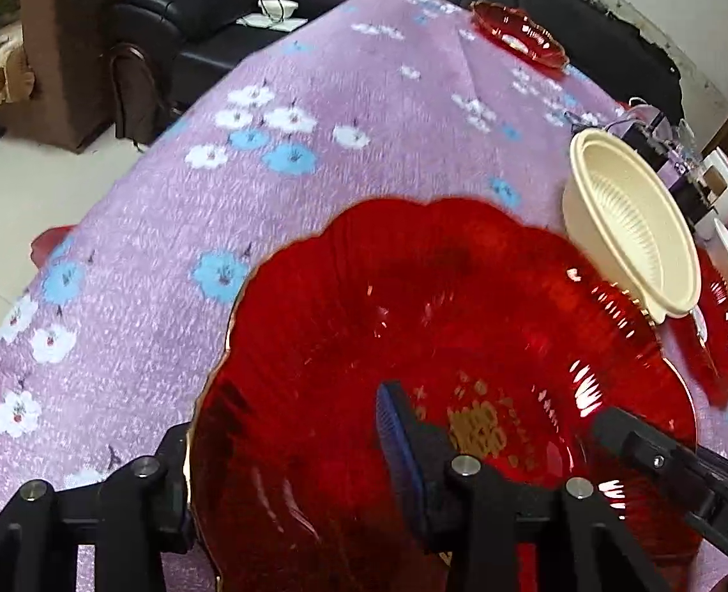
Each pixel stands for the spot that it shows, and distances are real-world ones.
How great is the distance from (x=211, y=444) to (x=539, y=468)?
0.13 metres

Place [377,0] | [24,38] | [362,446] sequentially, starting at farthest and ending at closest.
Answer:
[24,38] → [377,0] → [362,446]

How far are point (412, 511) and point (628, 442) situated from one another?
0.384ft

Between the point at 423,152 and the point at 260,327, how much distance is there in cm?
16.5

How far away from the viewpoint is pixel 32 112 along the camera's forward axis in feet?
2.77

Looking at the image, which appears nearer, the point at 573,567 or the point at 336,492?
the point at 573,567

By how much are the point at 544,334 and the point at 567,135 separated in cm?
28.7

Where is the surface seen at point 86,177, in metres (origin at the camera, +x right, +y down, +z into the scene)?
(-0.882, -0.386, 0.992)

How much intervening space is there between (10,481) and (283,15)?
134.6 centimetres

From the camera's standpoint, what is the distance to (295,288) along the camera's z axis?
12.4 cm

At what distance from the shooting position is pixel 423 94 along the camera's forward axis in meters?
0.27

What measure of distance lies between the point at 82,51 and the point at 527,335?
1.27m

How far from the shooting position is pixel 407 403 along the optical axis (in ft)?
0.35

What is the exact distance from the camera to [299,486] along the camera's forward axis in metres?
0.11

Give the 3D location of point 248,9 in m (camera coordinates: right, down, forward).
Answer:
(-0.339, -0.934, 0.987)

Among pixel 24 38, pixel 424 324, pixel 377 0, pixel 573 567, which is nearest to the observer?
pixel 573 567

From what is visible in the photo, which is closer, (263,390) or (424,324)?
(263,390)

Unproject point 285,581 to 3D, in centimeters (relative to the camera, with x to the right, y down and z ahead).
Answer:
(-1.9, 8.3, 9.1)

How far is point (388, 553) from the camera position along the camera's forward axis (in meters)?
0.11

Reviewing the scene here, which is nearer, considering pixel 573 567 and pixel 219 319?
pixel 573 567

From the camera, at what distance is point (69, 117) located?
2.876ft

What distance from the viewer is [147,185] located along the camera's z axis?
0.15 metres

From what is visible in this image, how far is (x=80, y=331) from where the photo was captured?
0.370 feet
